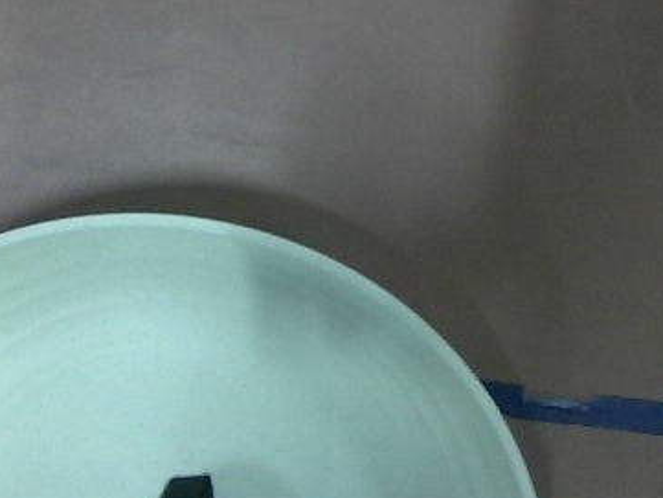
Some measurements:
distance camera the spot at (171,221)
20.2 cm
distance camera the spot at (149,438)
23.8 cm
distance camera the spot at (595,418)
24.1 cm
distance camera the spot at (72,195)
23.0 cm
